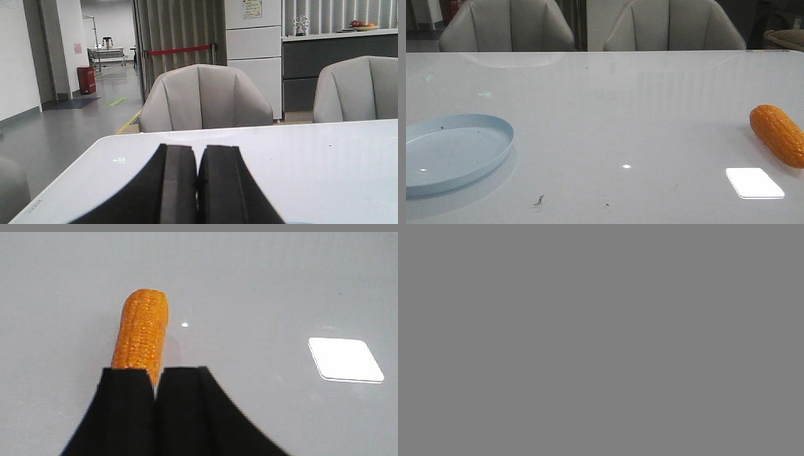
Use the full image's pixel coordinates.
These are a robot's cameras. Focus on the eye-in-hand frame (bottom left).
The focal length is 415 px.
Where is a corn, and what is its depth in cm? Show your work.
Location: (141, 330)
Edge pixels: (119, 331), (165, 340)
Span in pixels = √((165 - 119)² + (340 - 331)²) = 47 px
Real span ≈ 4.1 cm
Distance = focal length · real span / span in pixels = 415 · 4.1 / 47 = 36.2 cm
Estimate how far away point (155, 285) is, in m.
0.493
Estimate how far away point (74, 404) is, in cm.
32.9
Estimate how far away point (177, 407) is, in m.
0.101
